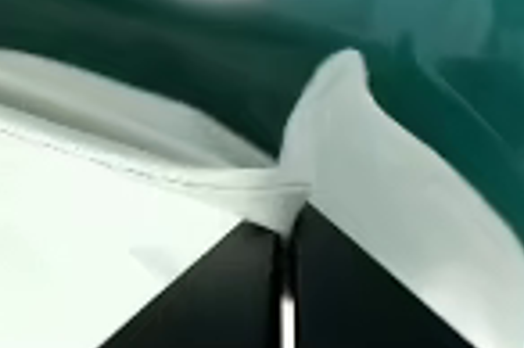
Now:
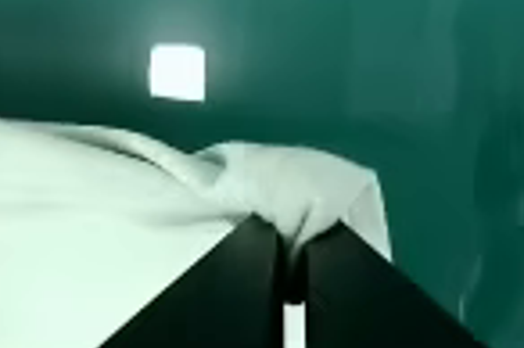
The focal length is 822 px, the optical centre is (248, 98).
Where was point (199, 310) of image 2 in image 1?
on the gripper
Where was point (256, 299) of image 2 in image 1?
on the gripper
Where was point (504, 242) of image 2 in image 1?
out of view
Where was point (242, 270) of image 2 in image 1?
on the gripper
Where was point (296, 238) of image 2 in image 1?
on the gripper
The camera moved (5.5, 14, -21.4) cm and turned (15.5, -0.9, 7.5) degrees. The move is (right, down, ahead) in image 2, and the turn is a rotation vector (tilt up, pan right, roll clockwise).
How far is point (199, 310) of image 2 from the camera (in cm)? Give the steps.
Same point in image 1: it moves with the camera, so can't triangulate
Depth ≈ 11.4 cm
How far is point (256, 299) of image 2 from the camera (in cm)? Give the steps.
Same point in image 1: it moves with the camera, so can't triangulate
Depth ≈ 11.8 cm
